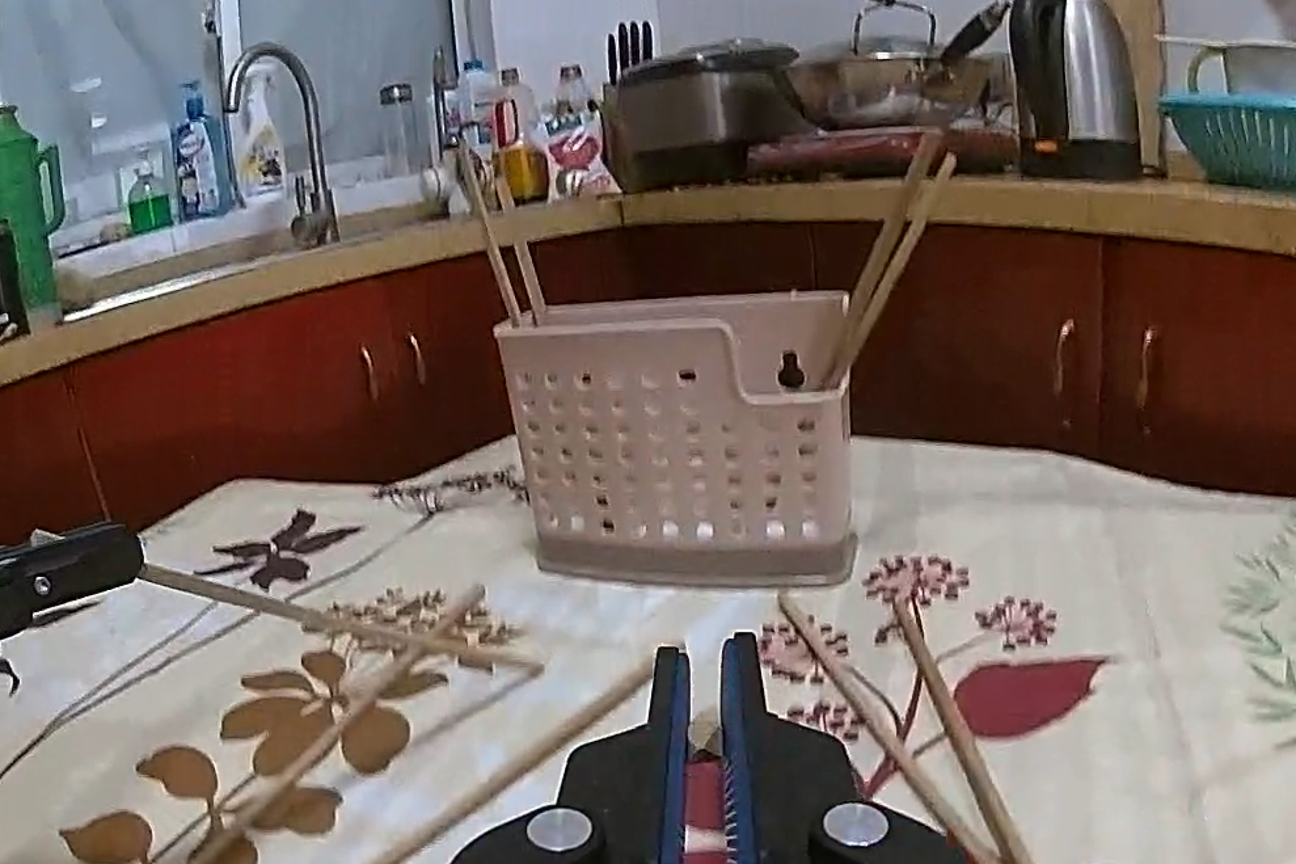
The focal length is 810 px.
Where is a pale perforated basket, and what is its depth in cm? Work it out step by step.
Position in the image: (668, 449)
Opposite edges: (519, 449), (848, 436)
Span in the image = √((848 − 519)² + (449 − 436)²) = 329 px
Physical span ≈ 18.0 cm
Distance from the camera = focal length × physical span / span in the image = 810 × 18.0 / 329 = 44.3 cm
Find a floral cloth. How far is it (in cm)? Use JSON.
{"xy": [1287, 715], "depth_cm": 26.4}
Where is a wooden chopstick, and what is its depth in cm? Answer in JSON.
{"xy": [851, 686], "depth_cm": 33.6}
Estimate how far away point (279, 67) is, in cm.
124.4
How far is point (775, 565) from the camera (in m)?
0.424
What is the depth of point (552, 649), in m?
0.391
